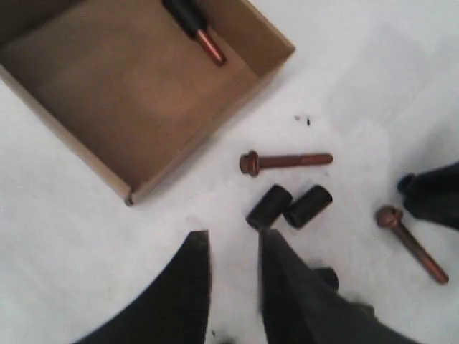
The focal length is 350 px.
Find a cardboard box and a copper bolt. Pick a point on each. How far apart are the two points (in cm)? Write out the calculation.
Cardboard box: pixel (130, 92), depth ≈ 25.5 cm
Copper bolt: pixel (389, 216), depth ≈ 26.3 cm
Difference in the image plane ≈ 21.0 cm
Depth difference = 26.3 − 25.5 = 0.8 cm
Straight-line distance = √(difference in the image plane² + depth difference²) = √(21.0² + 0.8²) = 21.0 cm
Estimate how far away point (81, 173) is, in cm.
23.3
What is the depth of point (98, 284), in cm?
21.8
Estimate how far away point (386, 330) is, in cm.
6.4
